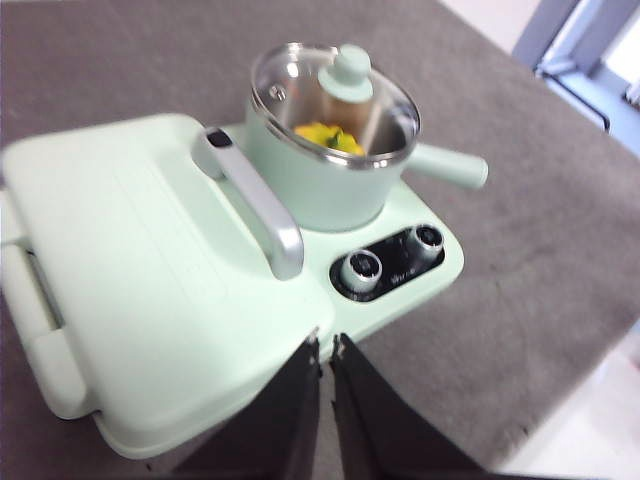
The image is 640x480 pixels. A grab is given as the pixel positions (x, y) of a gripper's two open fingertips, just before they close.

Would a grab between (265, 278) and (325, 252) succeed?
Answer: No

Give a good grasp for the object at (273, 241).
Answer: [[227, 237], [294, 214]]

